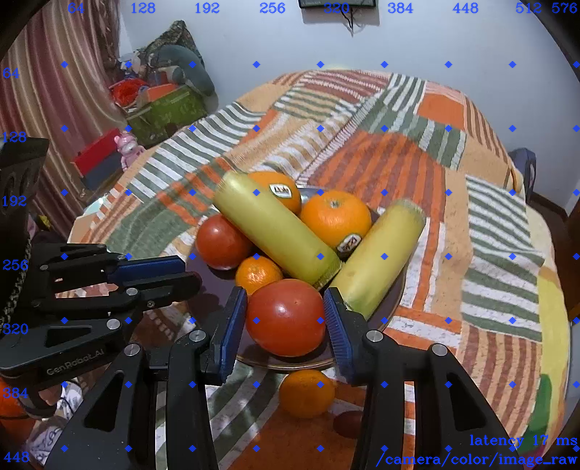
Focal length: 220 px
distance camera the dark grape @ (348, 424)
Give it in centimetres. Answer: 9.6 cm
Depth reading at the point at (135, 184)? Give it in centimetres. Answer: 32.2 cm
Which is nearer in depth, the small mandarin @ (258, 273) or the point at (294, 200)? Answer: the small mandarin @ (258, 273)
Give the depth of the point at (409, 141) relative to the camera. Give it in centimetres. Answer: 29.4 cm
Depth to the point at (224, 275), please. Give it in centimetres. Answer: 19.4 cm
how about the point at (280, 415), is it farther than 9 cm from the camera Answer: yes
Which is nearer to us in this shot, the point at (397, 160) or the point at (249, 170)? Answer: the point at (397, 160)
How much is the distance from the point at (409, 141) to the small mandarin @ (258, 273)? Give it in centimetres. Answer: 31.6 cm
